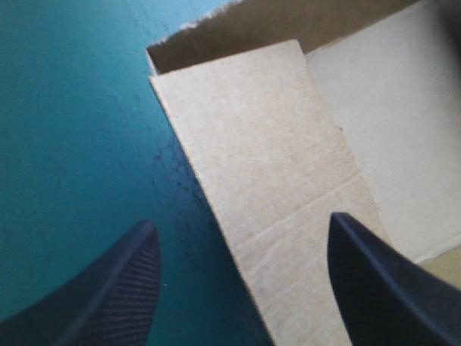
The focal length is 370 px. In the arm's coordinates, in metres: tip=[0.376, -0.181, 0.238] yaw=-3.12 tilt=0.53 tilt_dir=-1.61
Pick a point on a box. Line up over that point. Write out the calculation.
Box: pixel (317, 99)
Spot straight below the gripper: (240, 232)
Offset right in the picture ≈ 0.047 m
Offset up in the picture ≈ 0.070 m
Picture right, in the arm's axes = (cos(yaw), sin(yaw)) = (cos(-3.12), sin(-3.12)) = (-1.000, -0.022)
Picture up, in the arm's axes = (-sin(yaw), cos(yaw)) = (0.022, -1.000)
Move = offset right × picture right + offset up × picture up = 0.047 × (-1.000, -0.022) + 0.070 × (0.022, -1.000) = (-0.045, -0.071) m
New position = tip + move = (0.376, -0.181) + (-0.045, -0.071) = (0.331, -0.252) m
Distance to move = √((-0.045)² + (-0.071)²) = 0.084 m
Lined up to begin with (within 0.02 m)? 0.084 ≥ 0.02, so no
